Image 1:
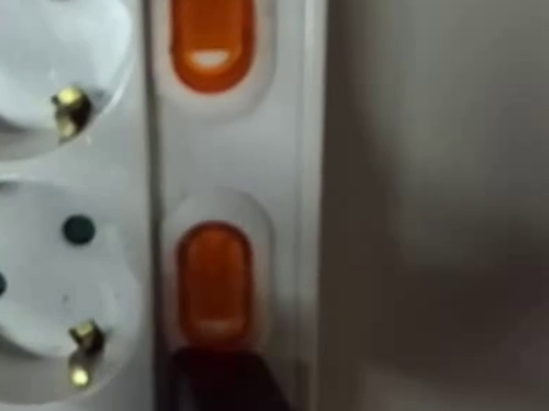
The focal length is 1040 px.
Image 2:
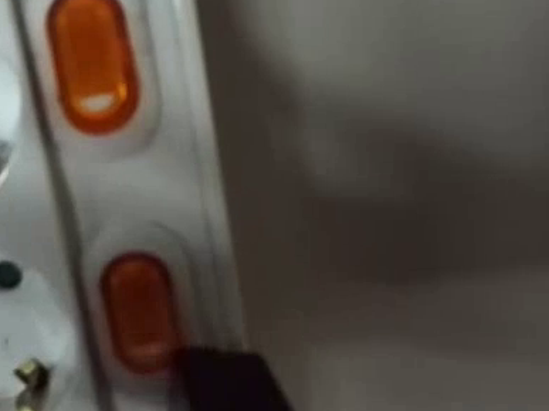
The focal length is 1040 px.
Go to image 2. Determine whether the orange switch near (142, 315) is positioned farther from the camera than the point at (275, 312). no
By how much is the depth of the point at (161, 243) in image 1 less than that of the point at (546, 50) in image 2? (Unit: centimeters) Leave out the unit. 3.9
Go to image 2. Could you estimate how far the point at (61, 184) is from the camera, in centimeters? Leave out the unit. 16.2
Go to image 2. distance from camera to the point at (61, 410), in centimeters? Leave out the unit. 17.1
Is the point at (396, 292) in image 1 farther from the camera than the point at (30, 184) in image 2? yes
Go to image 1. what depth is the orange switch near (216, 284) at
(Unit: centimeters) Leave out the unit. 16.7
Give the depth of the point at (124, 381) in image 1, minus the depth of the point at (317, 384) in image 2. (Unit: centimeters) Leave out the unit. -5.4
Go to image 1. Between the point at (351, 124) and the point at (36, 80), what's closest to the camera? point at (36, 80)
